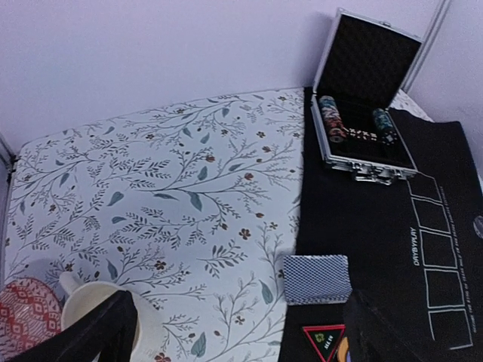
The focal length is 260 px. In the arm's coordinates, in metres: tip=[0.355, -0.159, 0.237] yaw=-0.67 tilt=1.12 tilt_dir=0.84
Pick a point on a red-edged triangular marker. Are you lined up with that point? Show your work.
Red-edged triangular marker: at (324, 337)
Where the gripper would land if lowered vertically: (218, 336)
Offset right in the image ≈ 0.136 m
Offset up in the image ≈ -0.009 m
Image right, in the arm's axes = (cos(yaw), sin(yaw)) = (cos(-0.67), sin(-0.67)) = (0.784, -0.621)
Image up, in the arm's axes = (-sin(yaw), cos(yaw)) = (0.621, 0.784)
Move = offset right × image right + offset up × image up = 0.136 × (0.784, -0.621) + (-0.009) × (0.621, 0.784) = (0.101, -0.092) m
Target = tip + move = (0.355, -0.159) + (0.101, -0.092) = (0.456, -0.251) m
Distance to move = √(0.101² + (-0.092)²) = 0.137 m
Lined up (within 0.02 m)? 0.137 ≥ 0.02, so no
